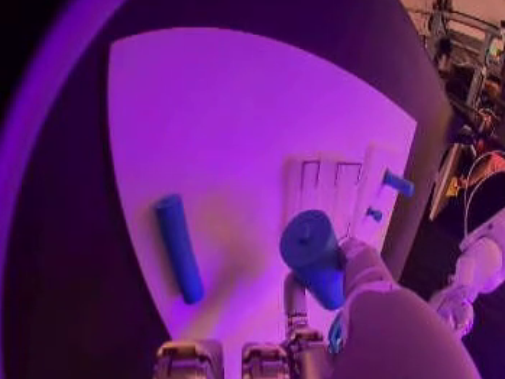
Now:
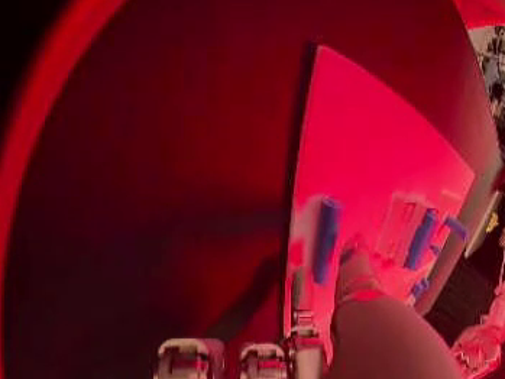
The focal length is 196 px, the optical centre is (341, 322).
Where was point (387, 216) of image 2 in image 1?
[285, 185]
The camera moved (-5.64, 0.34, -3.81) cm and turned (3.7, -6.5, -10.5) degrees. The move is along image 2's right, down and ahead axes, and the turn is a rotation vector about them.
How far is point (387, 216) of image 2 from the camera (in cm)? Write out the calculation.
Same point in image 1: (285, 185)
Lens distortion: too large to triangulate
Estimated depth ≈ 17.8 cm
